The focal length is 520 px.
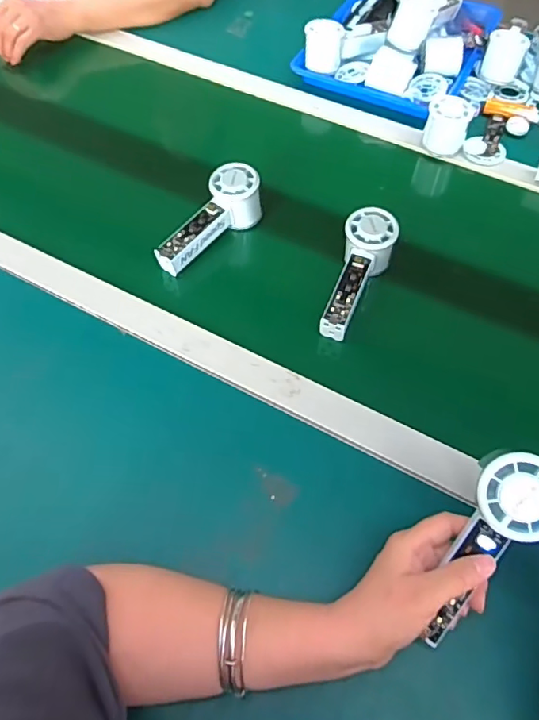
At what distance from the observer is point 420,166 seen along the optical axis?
2.458 ft

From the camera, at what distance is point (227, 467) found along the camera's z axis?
0.491 meters

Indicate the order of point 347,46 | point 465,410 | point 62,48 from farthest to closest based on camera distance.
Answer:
point 465,410, point 62,48, point 347,46

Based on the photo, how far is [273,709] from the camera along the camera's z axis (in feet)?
1.285

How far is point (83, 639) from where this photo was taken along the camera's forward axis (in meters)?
0.319

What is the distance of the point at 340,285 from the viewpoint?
0.555 metres

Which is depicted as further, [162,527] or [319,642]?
[162,527]

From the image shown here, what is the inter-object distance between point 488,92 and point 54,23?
0.678 meters

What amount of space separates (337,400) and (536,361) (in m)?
0.580

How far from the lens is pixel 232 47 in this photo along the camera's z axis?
865 mm

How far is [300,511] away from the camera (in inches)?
18.13

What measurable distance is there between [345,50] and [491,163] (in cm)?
29.2

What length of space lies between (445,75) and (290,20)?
11.81 inches

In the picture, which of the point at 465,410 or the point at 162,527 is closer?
the point at 162,527

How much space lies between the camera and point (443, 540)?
1.289ft

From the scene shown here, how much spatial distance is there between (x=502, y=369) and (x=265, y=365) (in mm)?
621

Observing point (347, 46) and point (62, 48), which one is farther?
point (62, 48)

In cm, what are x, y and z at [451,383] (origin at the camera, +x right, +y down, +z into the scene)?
(37.0, 4.8, 105.0)

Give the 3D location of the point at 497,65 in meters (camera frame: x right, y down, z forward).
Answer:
(0.340, -0.439, 0.754)

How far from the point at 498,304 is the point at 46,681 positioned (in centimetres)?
86.8

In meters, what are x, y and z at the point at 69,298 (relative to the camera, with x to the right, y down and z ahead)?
(-0.221, -0.068, 0.589)

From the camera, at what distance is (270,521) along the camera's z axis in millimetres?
459

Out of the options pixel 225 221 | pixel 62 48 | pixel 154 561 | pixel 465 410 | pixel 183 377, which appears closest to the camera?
pixel 154 561
